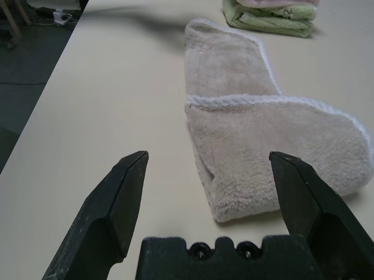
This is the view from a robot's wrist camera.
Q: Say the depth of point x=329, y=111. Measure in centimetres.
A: About 21.5 centimetres.
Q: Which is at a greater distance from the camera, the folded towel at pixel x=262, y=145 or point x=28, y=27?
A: My answer is point x=28, y=27.
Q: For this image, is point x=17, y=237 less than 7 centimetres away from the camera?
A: No
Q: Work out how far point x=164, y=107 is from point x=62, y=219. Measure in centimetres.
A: ~14.8 centimetres
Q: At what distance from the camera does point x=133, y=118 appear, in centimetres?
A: Point x=133, y=118 sits about 24.2 centimetres away.
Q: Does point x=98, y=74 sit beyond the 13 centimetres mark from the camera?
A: Yes
